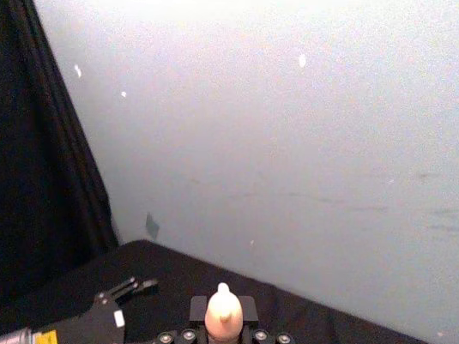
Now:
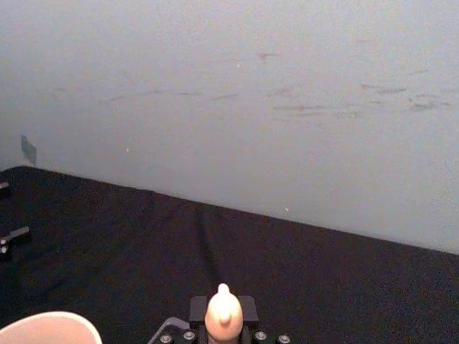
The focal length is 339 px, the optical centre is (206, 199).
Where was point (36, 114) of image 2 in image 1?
[165, 198]
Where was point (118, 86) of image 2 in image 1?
[252, 185]
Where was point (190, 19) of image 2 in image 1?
[339, 135]
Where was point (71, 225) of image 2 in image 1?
hidden
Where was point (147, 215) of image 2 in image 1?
[271, 314]
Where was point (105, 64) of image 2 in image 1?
[242, 165]
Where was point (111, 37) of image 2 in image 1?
[252, 143]
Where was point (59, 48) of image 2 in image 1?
[199, 147]
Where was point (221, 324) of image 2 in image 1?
moved
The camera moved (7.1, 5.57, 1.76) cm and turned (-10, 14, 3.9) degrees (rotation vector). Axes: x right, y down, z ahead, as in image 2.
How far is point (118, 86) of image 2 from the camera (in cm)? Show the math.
Match in image 1: (252, 185)
Lens distortion: small
Corrected for the turn = (252, 185) rotated by (10, -14, -3.9) degrees = (166, 124)
Disparity in x = 166 - 118 = 48 px
Pixels from centre = 166 - 206 = -40 px
Depth = (focal length × move right - pixels from centre × move ahead) / disparity = (339 × 7.1 - (-40) × 1.76) / 48 = (2406.9 - (-70.4)) / 48 = 2477.3 / 48 = 51.6 cm
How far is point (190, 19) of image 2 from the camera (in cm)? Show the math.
Match in image 1: (339, 135)
Lens distortion: small
Corrected for the turn = (339, 135) rotated by (10, -14, -3.9) degrees = (248, 71)
Disparity in x = 248 - 190 = 58 px
Pixels from centre = 248 - 206 = 42 px
Depth = (focal length × move right - pixels from centre × move ahead) / disparity = (339 × 7.1 - 42 × 1.76) / 58 = (2406.9 - 73.92) / 58 = 2332.98 / 58 = 40.2 cm
